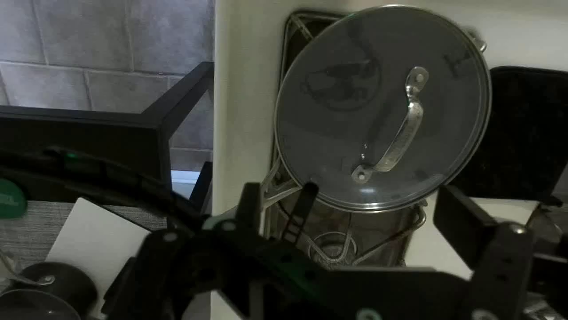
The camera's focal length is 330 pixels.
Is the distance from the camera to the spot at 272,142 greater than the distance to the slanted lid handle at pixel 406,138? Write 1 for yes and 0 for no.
1
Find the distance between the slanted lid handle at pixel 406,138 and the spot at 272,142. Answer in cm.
17.2 centimeters
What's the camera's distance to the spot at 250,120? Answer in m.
0.387 meters, roughly.
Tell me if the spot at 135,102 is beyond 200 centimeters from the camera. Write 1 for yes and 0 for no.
0
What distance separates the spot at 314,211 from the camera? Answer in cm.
It's roughly 46.7 centimeters from the lens.
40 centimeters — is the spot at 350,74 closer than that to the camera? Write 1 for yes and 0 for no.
1
